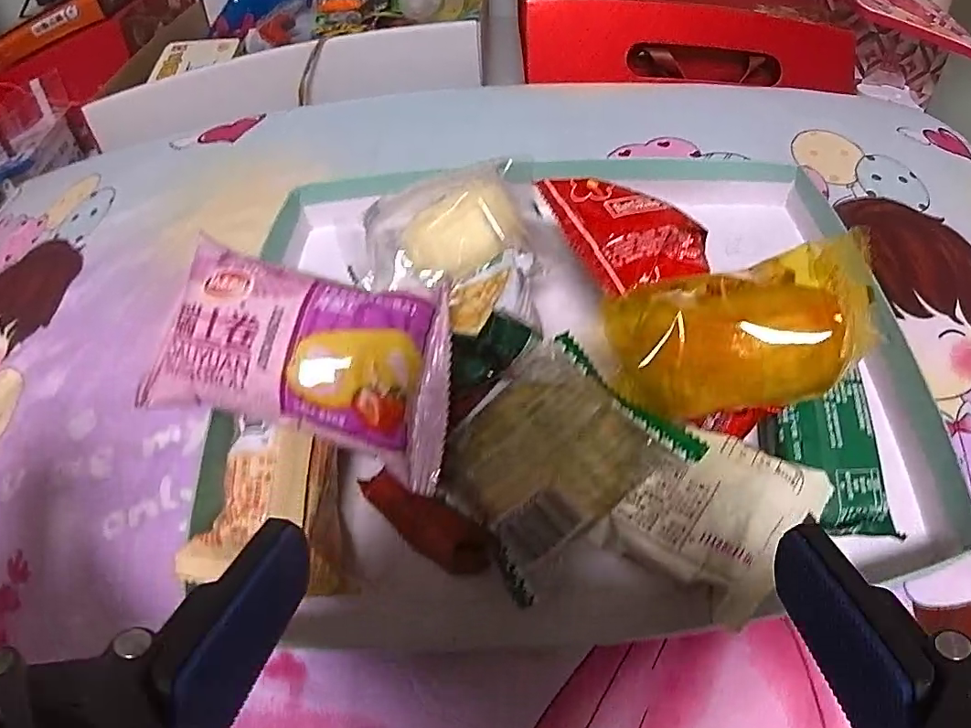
Operator: Give the horizontal direction the yellow packet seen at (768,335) has to move in to be centred in the image.
Robot: Left
Operator: Based on the photo, is the yellow packet too wide to grip with fingers that open to 3 centimetres? Return a boolean.
Robot: True
